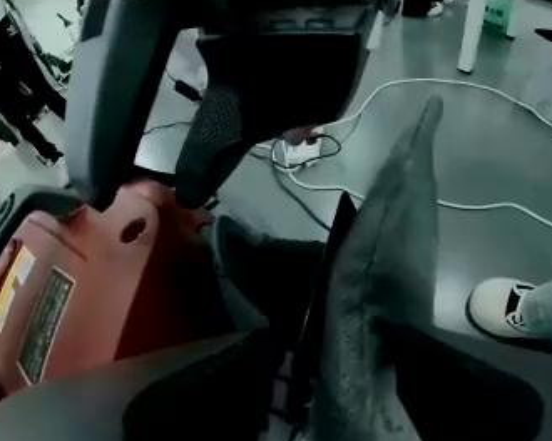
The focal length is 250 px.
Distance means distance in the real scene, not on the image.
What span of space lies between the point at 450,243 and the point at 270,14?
1.894ft

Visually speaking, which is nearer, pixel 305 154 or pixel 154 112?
pixel 305 154

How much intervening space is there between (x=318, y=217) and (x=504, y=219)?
47.8 centimetres

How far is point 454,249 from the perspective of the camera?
1.568ft

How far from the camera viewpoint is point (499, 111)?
2.031 feet

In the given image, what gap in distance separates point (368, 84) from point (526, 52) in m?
0.988

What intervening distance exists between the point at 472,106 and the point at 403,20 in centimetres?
101.8

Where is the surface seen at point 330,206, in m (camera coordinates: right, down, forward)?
(0.139, -0.037, 0.642)

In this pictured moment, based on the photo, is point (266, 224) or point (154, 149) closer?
point (266, 224)

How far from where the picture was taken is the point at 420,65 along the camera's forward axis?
867mm

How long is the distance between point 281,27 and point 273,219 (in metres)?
0.575

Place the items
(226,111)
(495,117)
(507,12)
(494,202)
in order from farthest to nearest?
(507,12) → (495,117) → (494,202) → (226,111)

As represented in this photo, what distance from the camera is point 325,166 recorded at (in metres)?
0.714

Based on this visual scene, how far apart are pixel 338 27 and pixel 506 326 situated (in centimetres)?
52.2

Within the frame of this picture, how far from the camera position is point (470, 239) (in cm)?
47.3

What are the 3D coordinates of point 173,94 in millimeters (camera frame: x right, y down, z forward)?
(-595, -685, 1321)

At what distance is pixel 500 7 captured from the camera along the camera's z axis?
78.9cm

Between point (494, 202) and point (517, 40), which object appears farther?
point (517, 40)

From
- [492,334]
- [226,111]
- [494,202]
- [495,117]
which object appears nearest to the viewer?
[226,111]

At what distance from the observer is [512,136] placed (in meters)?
0.555

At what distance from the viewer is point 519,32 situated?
2.857ft

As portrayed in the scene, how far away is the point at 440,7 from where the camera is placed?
115.4cm

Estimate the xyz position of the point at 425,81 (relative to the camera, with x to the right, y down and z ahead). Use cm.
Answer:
(57.4, -56.6, 80.2)
